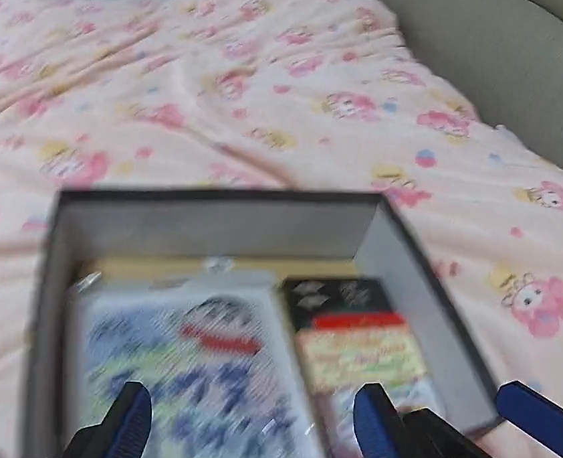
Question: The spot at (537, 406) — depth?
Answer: 14.8 cm

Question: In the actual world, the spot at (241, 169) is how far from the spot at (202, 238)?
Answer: 16.2 cm

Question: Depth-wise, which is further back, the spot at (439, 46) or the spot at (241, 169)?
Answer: The spot at (439, 46)

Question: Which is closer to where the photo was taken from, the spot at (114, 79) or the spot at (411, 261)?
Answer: The spot at (411, 261)

